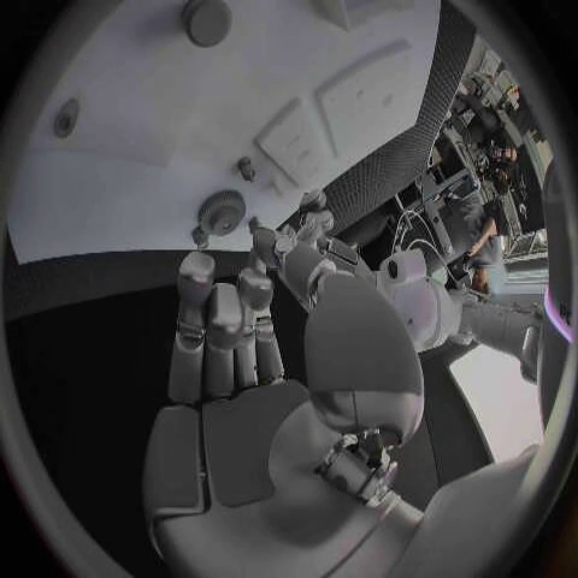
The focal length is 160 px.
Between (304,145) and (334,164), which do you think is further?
(334,164)

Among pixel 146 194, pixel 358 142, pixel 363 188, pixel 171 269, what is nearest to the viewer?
pixel 146 194

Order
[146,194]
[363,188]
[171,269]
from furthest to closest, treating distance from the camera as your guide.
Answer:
[363,188]
[171,269]
[146,194]

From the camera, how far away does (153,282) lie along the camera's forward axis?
0.766ft

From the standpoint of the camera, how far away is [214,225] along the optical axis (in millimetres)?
175

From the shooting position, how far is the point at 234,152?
0.13 meters

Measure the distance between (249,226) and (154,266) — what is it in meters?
0.16

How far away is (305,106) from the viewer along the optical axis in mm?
110

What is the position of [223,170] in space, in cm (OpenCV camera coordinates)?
(-6.0, -9.3, 13.9)

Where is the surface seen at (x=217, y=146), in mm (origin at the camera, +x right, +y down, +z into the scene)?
(-57, -97, 112)

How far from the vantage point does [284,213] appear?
287 mm

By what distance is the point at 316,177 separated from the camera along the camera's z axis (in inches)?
8.84

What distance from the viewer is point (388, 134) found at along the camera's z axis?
18.0 cm

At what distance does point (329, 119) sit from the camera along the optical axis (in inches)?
5.17

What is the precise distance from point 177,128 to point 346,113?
16.4 cm

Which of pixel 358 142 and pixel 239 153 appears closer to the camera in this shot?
pixel 239 153

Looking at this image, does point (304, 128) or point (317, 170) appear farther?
point (317, 170)

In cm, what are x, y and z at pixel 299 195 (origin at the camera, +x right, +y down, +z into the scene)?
(2.5, -12.2, 25.2)

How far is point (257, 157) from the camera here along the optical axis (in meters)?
0.14

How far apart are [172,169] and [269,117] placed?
89 millimetres

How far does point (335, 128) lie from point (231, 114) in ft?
0.39

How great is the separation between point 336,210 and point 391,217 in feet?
4.13

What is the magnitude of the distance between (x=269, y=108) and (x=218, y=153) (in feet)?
0.18
